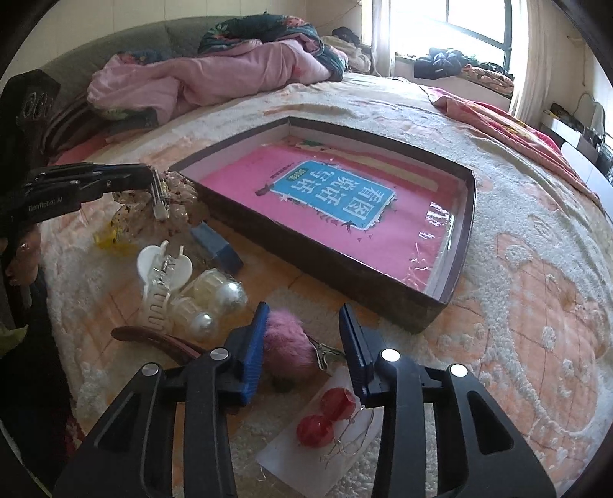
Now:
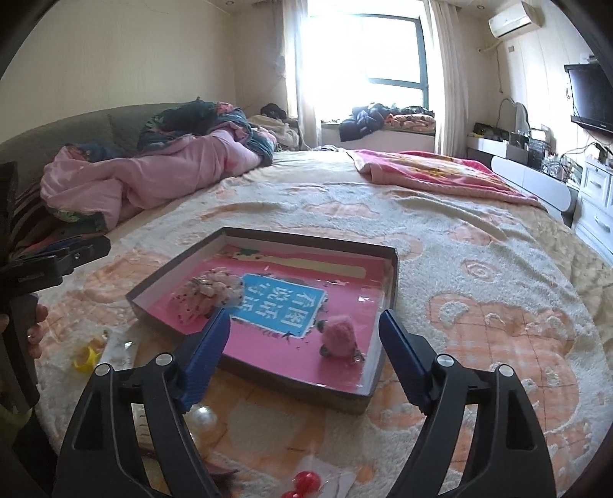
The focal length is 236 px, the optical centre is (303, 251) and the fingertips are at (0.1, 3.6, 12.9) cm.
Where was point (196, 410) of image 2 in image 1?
[224, 285]
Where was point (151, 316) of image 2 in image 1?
[198, 184]
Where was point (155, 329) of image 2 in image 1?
[198, 201]
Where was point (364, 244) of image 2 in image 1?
[441, 158]
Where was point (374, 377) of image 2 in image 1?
[444, 289]
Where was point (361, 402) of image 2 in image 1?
[430, 311]
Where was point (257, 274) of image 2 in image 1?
[321, 162]
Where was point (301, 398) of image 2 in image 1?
[356, 297]
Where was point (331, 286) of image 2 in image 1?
[400, 190]
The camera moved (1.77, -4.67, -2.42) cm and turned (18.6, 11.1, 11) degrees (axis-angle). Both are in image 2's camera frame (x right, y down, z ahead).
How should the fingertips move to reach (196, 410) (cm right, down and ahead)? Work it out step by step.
Same point in image 1: (224, 285)
Lens distortion: too large to triangulate
Depth ≈ 15.3 cm
Right of the camera ≈ -9.3 cm
Down from the camera ≈ 13.7 cm
From the fingertips = (right, down, depth) - fingertips = (-9.3, 13.7, 15.3) - (0.1, 3.6, 12.9) = (-9.4, 10.1, 2.4) cm
Would closing now pinch that exact spot? no
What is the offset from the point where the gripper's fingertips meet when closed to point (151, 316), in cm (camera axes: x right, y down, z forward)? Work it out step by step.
Same point in image 1: (198, 184)
Lens distortion: too large to triangulate
Depth ≈ 21.0 cm
Right of the camera ≈ -16.6 cm
Down from the camera ≈ 7.0 cm
From the fingertips = (right, down, depth) - fingertips = (-16.6, 7.0, 21.0) - (0.1, 3.6, 12.9) = (-16.7, 3.4, 8.1) cm
Would closing now pinch that exact spot? no
